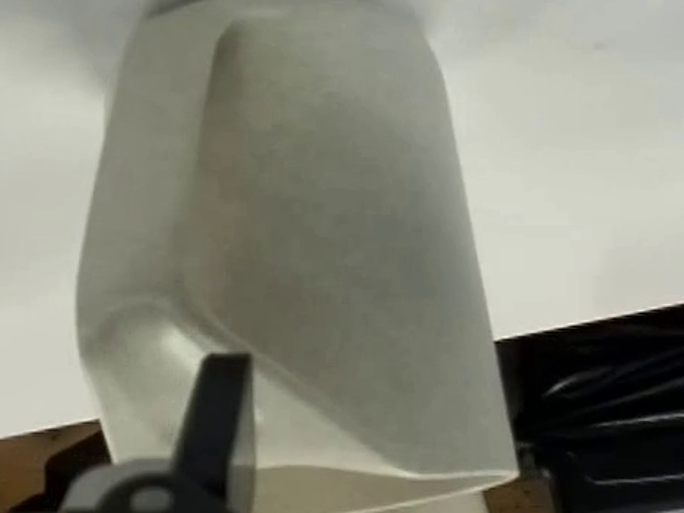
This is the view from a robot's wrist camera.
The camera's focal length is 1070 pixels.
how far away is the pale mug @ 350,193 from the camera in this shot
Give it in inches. 7.8 inches
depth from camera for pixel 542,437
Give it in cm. 167.8 centimeters
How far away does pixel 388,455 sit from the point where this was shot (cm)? 18.5 centimeters
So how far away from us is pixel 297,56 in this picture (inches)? 8.2 inches
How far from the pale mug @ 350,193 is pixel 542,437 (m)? 1.542 meters
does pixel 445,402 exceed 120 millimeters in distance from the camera yes
